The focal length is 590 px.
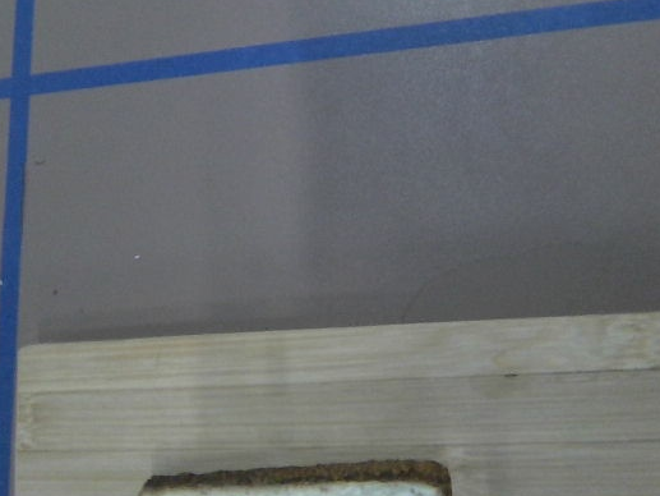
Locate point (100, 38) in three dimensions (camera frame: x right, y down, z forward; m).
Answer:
(-0.107, -0.097, 0.279)

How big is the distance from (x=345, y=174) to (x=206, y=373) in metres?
0.097

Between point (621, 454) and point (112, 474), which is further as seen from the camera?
point (112, 474)

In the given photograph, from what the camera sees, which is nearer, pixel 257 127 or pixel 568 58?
pixel 568 58

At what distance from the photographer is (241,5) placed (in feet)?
0.875

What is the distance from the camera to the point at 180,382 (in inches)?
8.91

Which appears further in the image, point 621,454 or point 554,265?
point 554,265

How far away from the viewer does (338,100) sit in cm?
25.0

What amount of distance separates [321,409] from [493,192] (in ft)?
0.349

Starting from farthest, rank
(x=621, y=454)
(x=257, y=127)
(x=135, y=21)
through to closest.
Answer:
(x=135, y=21)
(x=257, y=127)
(x=621, y=454)

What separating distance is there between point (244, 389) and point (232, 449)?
22 millimetres

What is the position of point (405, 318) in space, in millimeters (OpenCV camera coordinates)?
(29, 28, 230)

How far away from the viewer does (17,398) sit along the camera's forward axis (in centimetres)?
24.0

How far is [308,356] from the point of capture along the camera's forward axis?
0.218m

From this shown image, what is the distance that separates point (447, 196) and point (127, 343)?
0.140 meters

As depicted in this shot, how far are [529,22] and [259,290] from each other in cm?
15.4

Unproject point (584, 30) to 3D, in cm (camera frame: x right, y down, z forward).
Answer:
(10.0, -8.6, 23.4)

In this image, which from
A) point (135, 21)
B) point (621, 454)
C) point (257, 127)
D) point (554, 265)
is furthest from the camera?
point (135, 21)

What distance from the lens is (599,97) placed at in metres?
0.228

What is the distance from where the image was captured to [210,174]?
0.842ft

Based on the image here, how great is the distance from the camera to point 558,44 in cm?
23.5

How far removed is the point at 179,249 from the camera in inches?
9.99

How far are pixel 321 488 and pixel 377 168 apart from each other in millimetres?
124
